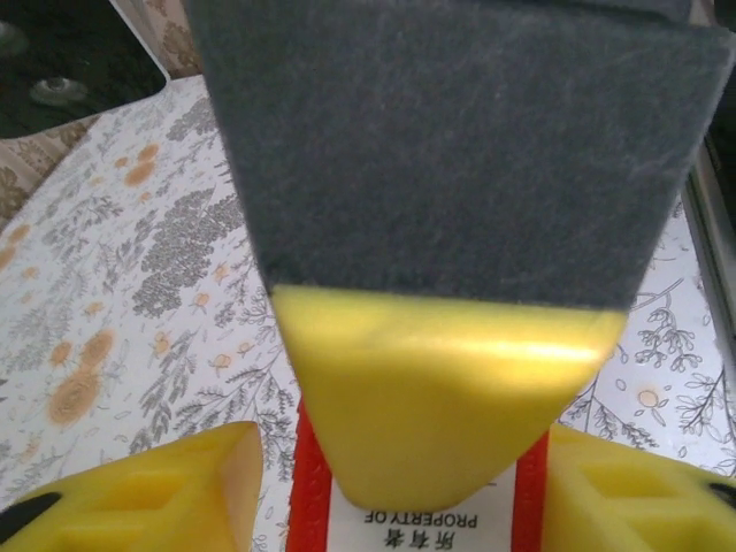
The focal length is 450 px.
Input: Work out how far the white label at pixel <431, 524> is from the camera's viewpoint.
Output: approximately 7 centimetres
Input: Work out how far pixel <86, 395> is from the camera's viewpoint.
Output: approximately 34 centimetres
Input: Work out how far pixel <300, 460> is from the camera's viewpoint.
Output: approximately 8 centimetres
